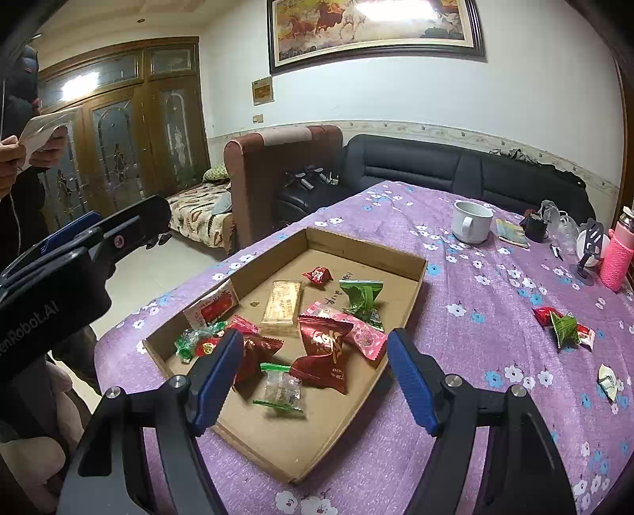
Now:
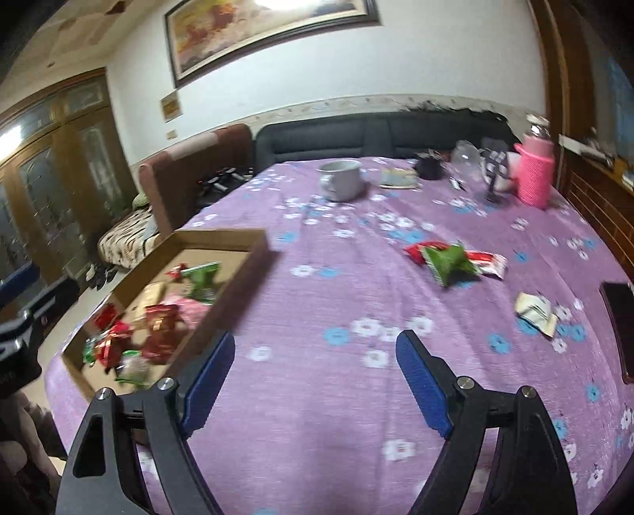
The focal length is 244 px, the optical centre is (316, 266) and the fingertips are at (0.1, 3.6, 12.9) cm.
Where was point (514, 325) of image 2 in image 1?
[595, 388]
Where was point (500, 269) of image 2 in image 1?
[591, 342]
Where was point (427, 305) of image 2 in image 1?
[550, 363]
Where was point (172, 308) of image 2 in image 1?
[345, 326]
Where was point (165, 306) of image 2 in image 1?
[334, 322]
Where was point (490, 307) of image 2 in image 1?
[582, 371]
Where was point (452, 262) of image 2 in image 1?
[568, 330]
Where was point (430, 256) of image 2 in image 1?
[554, 321]
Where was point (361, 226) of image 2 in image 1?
[496, 277]
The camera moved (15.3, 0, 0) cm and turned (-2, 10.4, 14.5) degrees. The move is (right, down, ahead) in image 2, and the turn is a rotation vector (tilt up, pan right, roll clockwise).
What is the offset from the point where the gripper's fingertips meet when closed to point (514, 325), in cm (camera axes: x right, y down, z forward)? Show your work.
Match in image 1: (595, 388)
Lens distortion: too large to triangulate
Depth by eye ≈ 17.7 cm
Right of the camera ≈ 19.8 cm
Down from the camera ≈ 5.9 cm
From the fingertips = (right, down, depth) − fingertips = (19.8, 5.9, 17.7) − (0.1, 3.6, 12.9) = (19.7, 2.3, 4.8) cm
If I closed now, would that point be between the fingertips? no
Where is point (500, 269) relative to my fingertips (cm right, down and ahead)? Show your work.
Match in image 1: (591, 342)
Lens distortion: too large to triangulate
Depth by eye ≈ 22.3 cm
Right of the camera ≈ 21.4 cm
Down from the camera ≈ 0.4 cm
From the fingertips = (right, down, depth) − fingertips = (21.4, 0.4, 22.3) − (0.1, 3.6, 12.9) = (21.3, -3.2, 9.4) cm
If I closed now, would that point be between the fingertips? no
